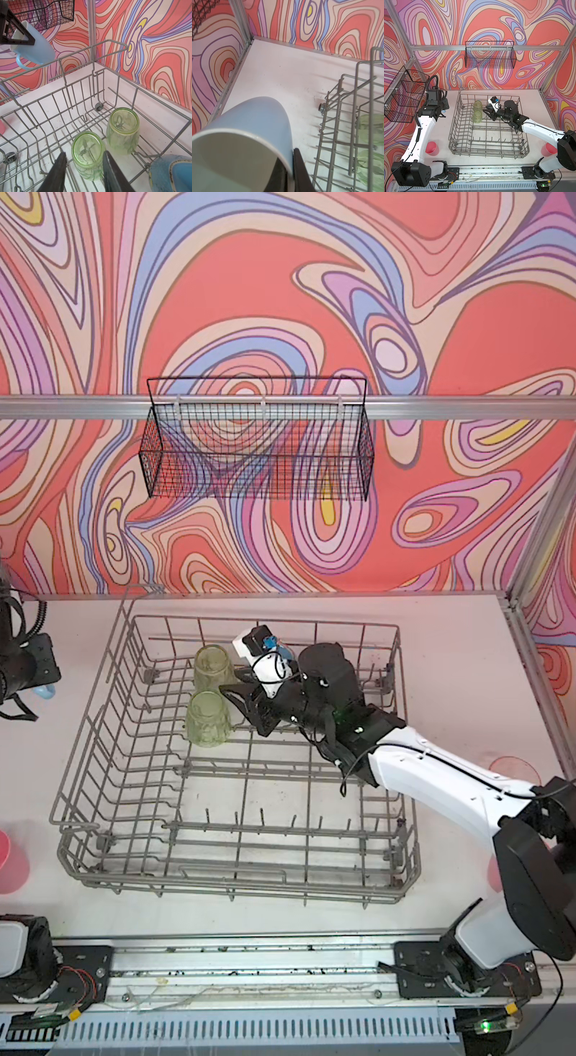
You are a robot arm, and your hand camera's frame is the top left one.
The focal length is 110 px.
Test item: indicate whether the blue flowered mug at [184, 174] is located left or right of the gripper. right
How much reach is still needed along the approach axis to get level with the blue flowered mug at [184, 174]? roughly 1.0 cm
